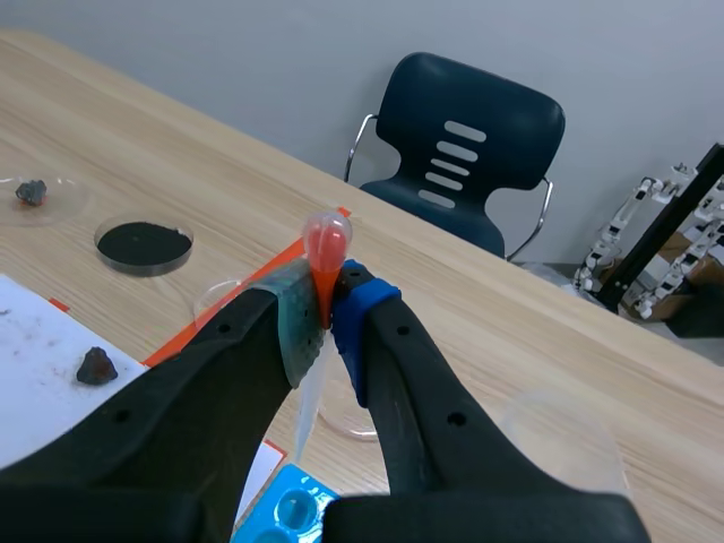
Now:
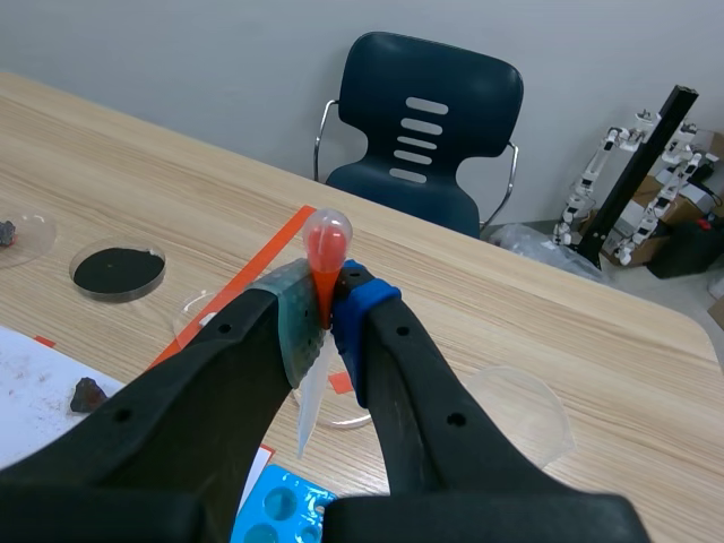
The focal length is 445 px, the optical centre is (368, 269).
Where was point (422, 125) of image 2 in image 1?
[458, 149]
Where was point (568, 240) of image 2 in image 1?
[589, 285]
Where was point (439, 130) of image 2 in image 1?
[474, 157]
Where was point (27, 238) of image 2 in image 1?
[57, 200]
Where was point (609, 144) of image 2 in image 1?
[641, 193]
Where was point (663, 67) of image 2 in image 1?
[704, 123]
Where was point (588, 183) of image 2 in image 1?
[616, 231]
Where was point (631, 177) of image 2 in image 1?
[660, 229]
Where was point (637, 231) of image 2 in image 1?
[660, 285]
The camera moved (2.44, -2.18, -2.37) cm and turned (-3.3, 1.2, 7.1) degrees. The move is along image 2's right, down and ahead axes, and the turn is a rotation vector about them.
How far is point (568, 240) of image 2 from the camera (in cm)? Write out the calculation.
Match in image 1: (589, 285)
Lens distortion: small
With the camera's turn undone = (589, 285) rotated by (3.3, -1.2, -7.1) degrees = (577, 233)
Parallax in x = 577 - 568 = 9 px, too small to triangulate
Depth by eye ~ 181.1 cm
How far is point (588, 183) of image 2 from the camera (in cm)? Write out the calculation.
Match in image 1: (616, 231)
Lens distortion: small
With the camera's turn undone = (616, 231) rotated by (3.3, -1.2, -7.1) degrees = (598, 176)
Parallax in x = 598 - 588 = 10 px
Pixels from centre = 598 - 368 = 230 px
Depth = (focal length * move right - pixels from centre * move ahead) / parallax = (445 * 2.44 - 230 * (-2.37)) / 10 = (1085.8 - (-545.1)) / 10 = 1630.9 / 10 = 163.1 cm
